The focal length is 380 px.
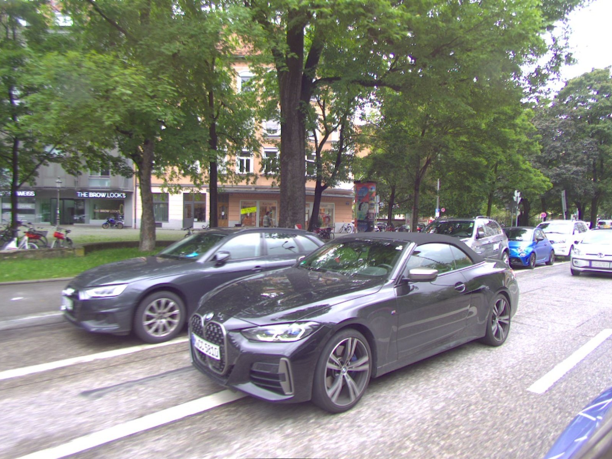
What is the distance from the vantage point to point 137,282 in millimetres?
4492

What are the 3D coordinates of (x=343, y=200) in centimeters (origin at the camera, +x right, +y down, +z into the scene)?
(376, -285, 3855)

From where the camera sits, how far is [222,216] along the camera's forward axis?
3990 centimetres

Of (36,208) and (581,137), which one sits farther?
(581,137)

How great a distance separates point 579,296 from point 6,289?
11.4 metres

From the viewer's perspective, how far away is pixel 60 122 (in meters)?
8.34

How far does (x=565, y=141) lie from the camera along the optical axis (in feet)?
125

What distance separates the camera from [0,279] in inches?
287

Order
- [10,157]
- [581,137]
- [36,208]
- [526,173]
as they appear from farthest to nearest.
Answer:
[581,137] > [36,208] > [526,173] > [10,157]

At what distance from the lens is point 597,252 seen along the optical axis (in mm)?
11836

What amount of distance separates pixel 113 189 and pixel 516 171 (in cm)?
3247

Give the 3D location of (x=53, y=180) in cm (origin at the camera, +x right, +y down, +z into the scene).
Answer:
(-2290, -427, 3320)

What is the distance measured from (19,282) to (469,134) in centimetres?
2063

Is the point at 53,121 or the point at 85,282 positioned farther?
the point at 53,121

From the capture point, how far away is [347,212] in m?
38.9

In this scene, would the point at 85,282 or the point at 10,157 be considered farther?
the point at 10,157

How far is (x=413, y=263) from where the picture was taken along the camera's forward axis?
457cm

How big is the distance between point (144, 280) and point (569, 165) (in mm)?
40509

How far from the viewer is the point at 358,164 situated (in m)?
27.6

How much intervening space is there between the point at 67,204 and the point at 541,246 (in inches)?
1642

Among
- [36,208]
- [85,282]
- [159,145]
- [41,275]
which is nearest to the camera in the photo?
[85,282]

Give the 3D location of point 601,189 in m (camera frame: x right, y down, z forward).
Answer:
(30.52, -4.04, 41.04)

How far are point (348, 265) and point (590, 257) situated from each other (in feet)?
33.4
